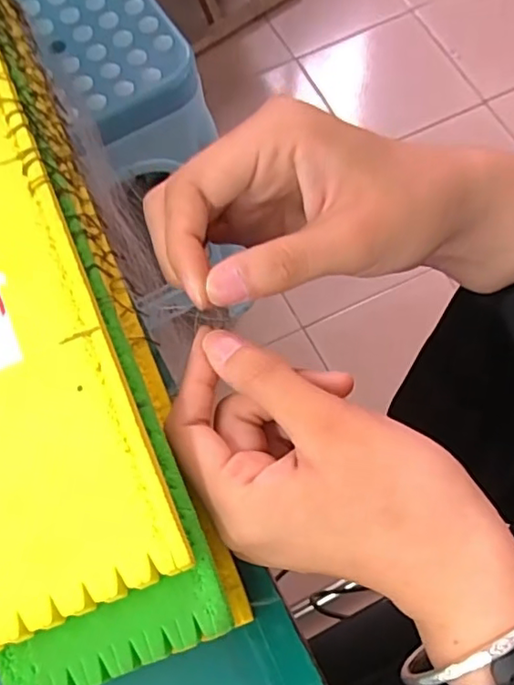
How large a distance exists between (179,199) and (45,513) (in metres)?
0.124

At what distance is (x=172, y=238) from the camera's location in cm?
22.7

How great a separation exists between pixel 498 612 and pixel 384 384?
42.4 centimetres

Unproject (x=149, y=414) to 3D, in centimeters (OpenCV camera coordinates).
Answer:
(-4.0, 2.8, 20.8)

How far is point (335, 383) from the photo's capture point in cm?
22.5

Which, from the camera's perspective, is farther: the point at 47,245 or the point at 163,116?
the point at 163,116

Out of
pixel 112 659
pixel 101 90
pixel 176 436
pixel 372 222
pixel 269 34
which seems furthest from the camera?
pixel 269 34

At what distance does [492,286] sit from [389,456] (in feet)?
0.483

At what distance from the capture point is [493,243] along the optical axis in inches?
11.06

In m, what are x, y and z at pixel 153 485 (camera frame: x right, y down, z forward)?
(-0.034, 0.048, 0.181)

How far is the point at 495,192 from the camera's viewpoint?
0.268 metres

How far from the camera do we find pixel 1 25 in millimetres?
300

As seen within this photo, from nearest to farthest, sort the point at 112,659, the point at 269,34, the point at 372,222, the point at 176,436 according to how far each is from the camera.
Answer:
the point at 112,659 → the point at 176,436 → the point at 372,222 → the point at 269,34

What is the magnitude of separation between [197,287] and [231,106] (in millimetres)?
1242

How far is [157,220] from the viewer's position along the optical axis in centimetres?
24.6

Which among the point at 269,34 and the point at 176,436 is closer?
the point at 176,436

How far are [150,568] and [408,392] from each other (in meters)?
0.451

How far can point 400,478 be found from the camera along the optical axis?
193 mm

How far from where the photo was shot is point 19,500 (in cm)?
18.2

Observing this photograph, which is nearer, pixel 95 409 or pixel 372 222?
pixel 95 409

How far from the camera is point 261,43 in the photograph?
4.972 feet

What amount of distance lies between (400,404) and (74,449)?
1.461 ft

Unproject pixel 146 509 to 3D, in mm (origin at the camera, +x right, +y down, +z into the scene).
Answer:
(-36, 55, 177)
